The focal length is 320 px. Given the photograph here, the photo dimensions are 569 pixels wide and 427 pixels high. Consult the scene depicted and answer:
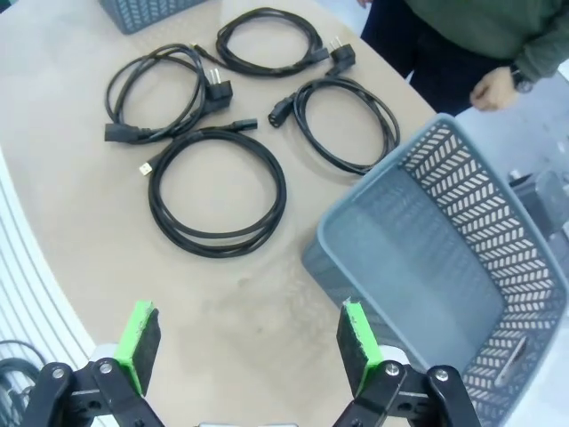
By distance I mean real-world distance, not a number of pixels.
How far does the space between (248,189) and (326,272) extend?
0.148m

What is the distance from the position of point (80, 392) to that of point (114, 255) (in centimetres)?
31.2

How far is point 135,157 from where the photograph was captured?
0.380 m

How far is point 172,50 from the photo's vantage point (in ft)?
1.337

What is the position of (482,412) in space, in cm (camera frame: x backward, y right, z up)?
(-27.7, 22.6, -21.9)

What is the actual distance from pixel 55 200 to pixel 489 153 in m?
1.961

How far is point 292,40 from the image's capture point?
0.468 m

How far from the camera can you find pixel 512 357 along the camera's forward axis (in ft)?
1.025

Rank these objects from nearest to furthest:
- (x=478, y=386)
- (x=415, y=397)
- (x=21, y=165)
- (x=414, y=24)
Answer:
(x=415, y=397) → (x=478, y=386) → (x=21, y=165) → (x=414, y=24)

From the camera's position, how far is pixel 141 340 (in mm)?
99

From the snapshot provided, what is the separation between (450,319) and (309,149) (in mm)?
300

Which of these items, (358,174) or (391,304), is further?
(358,174)

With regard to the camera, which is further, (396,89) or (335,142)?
(396,89)

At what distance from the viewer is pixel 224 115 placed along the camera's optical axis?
0.414 meters

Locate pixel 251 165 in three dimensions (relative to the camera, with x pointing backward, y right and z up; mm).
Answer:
(-401, -43, 72)

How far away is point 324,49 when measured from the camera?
0.439 metres

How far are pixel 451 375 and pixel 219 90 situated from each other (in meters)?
0.401

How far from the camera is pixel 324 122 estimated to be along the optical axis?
1.428 feet

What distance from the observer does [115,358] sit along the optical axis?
0.275 ft

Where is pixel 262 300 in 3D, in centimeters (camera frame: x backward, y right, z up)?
(-36.2, -2.6, -8.9)

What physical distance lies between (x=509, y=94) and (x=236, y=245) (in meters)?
0.605

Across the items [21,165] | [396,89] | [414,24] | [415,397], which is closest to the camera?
[415,397]

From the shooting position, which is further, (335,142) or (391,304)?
(335,142)
